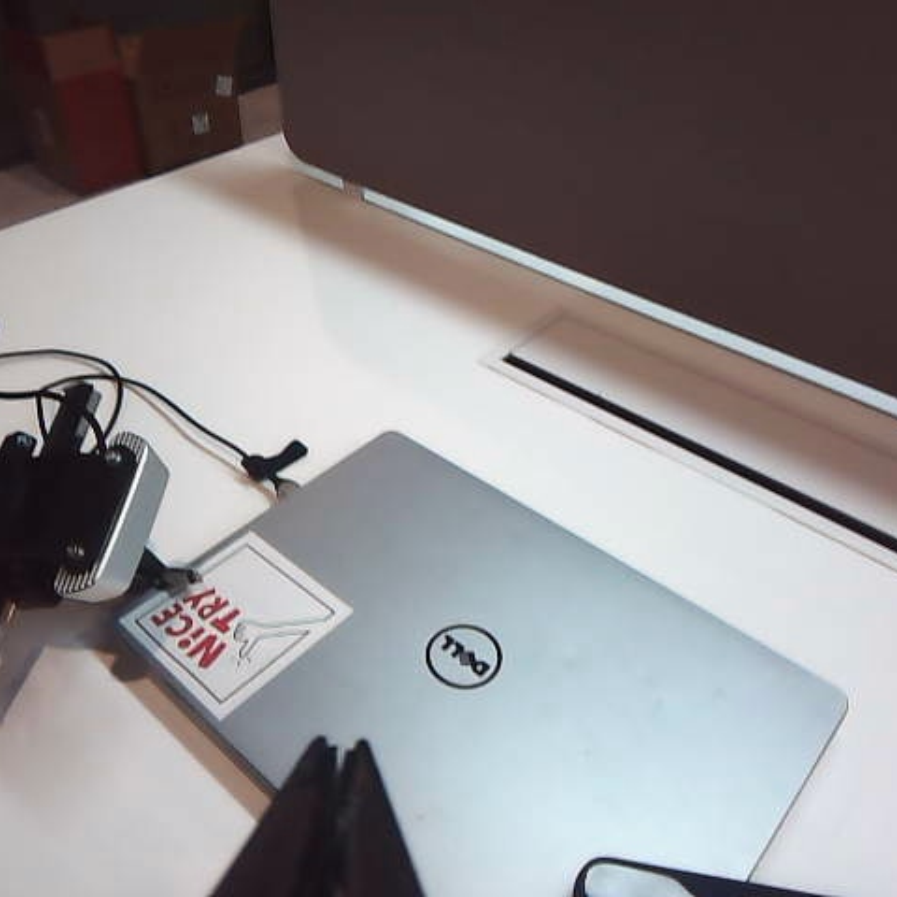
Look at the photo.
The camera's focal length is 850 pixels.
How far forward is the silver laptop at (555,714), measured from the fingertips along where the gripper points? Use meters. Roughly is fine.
0.23
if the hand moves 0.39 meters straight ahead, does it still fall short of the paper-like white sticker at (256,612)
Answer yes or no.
no
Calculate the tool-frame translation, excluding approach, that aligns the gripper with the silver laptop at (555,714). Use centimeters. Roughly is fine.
7 right, then 25 down
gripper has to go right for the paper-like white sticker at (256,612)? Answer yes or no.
no
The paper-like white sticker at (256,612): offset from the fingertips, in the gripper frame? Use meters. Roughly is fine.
0.09 left, then 0.24 down, then 0.29 forward
